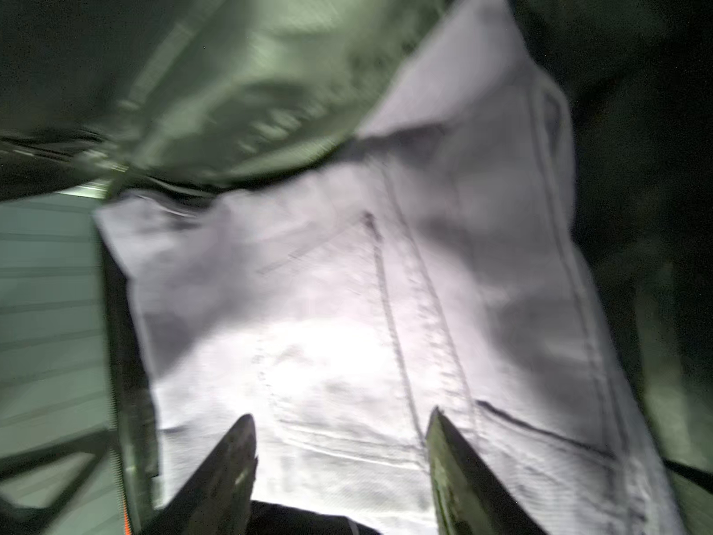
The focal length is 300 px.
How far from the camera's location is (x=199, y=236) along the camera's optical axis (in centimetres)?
22.6

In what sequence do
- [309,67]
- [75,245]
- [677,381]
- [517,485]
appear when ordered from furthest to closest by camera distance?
[75,245] → [309,67] → [517,485] → [677,381]

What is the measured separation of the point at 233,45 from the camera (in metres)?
0.135

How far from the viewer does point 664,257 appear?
97 mm

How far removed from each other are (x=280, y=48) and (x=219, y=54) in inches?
1.21

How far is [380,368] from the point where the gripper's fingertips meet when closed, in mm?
72

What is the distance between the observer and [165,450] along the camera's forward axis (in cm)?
24.6

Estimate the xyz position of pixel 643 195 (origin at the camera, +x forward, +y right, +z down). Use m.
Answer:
(0.098, 0.090, -0.022)

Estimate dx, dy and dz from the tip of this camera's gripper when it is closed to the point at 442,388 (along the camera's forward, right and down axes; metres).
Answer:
(0.048, 0.045, 0.004)

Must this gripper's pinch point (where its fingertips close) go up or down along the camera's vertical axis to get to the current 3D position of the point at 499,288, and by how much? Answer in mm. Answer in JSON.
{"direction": "up", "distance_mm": 41}

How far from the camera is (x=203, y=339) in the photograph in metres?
0.241

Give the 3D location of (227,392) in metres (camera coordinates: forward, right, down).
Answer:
(0.249, -0.109, 0.097)

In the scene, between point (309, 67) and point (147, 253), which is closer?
point (309, 67)

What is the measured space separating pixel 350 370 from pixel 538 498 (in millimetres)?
97

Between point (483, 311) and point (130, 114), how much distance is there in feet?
0.731

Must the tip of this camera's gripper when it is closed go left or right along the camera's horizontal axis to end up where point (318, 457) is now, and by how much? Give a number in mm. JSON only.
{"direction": "left", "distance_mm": 20}

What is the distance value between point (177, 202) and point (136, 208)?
2.8 centimetres

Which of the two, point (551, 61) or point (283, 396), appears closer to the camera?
point (551, 61)

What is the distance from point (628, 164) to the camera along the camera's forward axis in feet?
0.325

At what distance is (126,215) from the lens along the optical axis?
0.721 feet

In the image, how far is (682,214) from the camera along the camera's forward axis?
0.310ft

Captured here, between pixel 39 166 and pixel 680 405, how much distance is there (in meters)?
0.338

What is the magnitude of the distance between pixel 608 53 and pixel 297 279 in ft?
0.554

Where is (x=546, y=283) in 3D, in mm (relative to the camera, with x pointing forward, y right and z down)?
(108, 66, 5)

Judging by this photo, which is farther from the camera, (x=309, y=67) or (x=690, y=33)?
(x=309, y=67)

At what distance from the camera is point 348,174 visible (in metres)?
0.162

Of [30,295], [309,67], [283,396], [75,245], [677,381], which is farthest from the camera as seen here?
[75,245]
